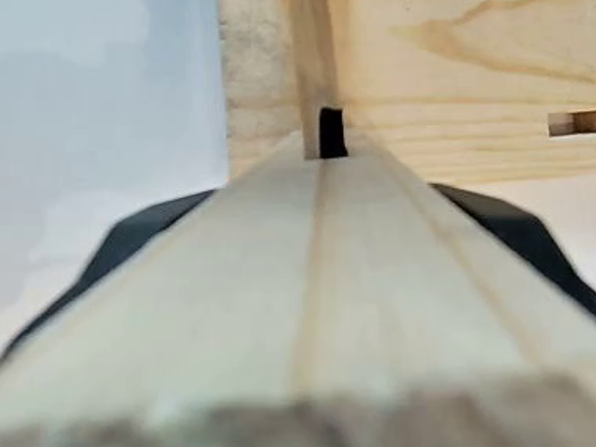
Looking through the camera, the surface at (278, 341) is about 5.3 cm away.
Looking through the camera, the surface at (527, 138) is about 20.5 cm away.
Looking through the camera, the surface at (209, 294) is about 6.1 cm away.
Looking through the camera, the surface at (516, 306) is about 5.7 cm away.
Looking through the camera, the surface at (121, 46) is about 23.3 cm away.
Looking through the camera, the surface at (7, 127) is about 23.1 cm away.
